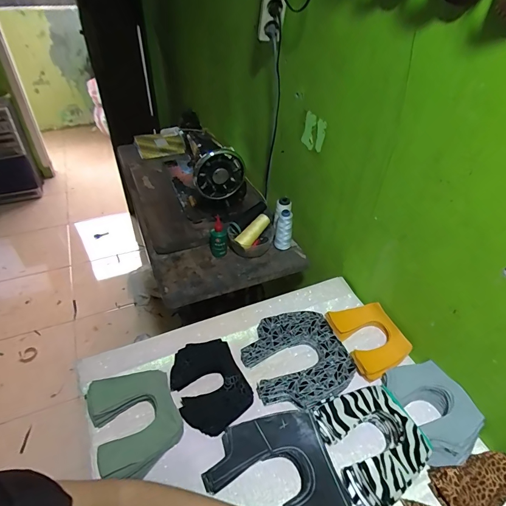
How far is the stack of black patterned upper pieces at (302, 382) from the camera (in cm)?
68.1
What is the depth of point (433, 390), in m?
0.58
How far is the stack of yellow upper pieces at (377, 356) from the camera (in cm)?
71.4
